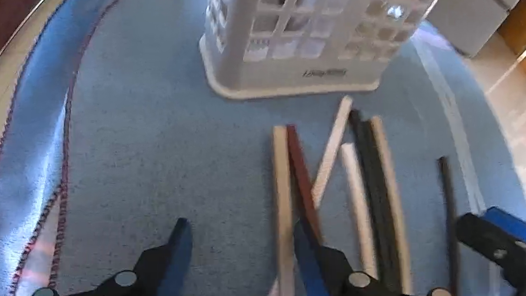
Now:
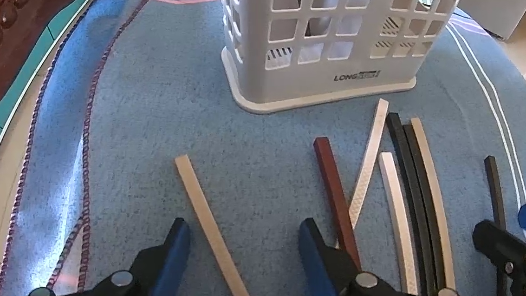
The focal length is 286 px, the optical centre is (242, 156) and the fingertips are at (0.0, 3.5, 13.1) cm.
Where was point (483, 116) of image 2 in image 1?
[439, 121]
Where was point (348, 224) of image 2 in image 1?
[312, 206]
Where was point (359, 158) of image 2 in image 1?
[322, 148]
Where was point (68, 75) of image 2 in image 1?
[50, 50]
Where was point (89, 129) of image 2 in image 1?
[72, 102]
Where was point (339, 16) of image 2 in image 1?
[316, 18]
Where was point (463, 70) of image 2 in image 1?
[423, 77]
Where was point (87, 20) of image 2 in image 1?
out of view
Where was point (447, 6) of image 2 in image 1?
[416, 18]
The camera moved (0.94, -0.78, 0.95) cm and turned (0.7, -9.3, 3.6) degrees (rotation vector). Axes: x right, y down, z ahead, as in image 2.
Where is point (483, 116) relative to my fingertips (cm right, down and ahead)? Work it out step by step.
Match in image 1: (439, 121)
Lens distortion: too large to triangulate
Estimated depth ~ 15.6 cm
Right of the camera ~ 18.2 cm
Down from the camera ~ -3.0 cm
From the fingertips = (right, down, depth) - fingertips = (18.2, -3.0, 15.6) - (0.0, 3.5, 13.1) = (18.2, -6.5, 2.5) cm
Between the fingers? no
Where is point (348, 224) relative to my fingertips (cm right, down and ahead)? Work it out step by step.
Match in image 1: (312, 206)
Lens distortion: too large to triangulate
Estimated depth ~ 11.7 cm
Right of the camera ~ 4.7 cm
Down from the camera ~ 3.0 cm
From the fingertips = (right, down, depth) - fingertips = (4.7, 3.0, 11.7) - (0.0, 3.5, 13.1) = (4.7, -0.5, -1.4) cm
Between the fingers? maybe
